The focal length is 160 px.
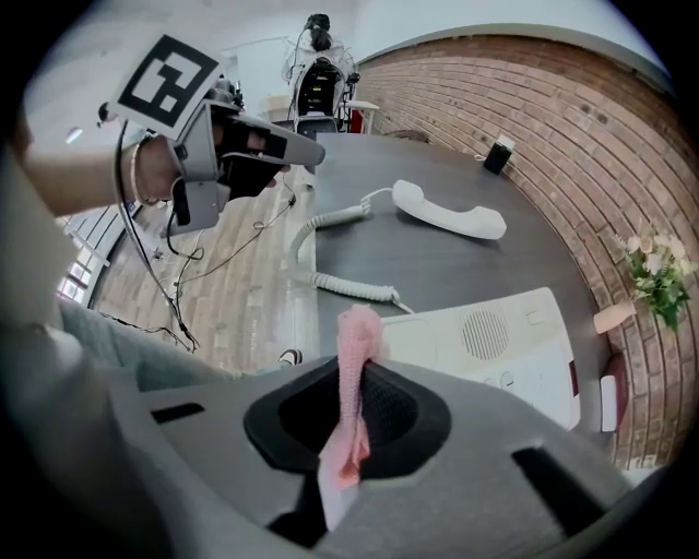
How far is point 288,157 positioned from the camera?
0.131 m

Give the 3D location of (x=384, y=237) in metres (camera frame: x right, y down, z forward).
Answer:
(0.048, -0.051, 0.226)

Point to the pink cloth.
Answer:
[358,325]

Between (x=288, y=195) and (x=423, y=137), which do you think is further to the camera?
(x=288, y=195)

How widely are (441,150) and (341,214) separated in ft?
2.042

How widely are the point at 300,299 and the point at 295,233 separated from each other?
0.554 m

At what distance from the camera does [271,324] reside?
2.819ft

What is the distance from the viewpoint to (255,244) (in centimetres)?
114.2

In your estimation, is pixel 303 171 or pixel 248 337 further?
pixel 303 171

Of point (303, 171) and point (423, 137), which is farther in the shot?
point (303, 171)

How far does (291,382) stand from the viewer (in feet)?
0.217

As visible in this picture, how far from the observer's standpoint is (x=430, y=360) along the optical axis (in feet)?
0.382

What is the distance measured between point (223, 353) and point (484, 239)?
47.29 inches

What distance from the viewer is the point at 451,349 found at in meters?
0.117

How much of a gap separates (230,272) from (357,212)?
1157 millimetres

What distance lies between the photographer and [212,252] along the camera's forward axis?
42.53 inches

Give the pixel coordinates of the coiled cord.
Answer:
(350, 285)

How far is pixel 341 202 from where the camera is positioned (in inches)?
10.21

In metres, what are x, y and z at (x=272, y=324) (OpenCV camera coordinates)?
(-0.444, 0.290, 0.860)
